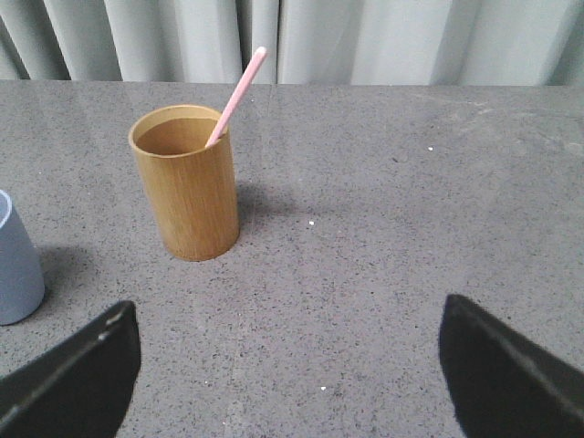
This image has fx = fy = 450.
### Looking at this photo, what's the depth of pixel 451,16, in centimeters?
62.3 centimeters

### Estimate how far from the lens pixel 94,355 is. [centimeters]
9.0 centimeters

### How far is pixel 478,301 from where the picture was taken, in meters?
0.406 meters

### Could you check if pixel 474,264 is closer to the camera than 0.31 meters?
no

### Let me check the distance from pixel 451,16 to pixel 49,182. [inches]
22.1 inches

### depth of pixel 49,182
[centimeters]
53.1 centimeters

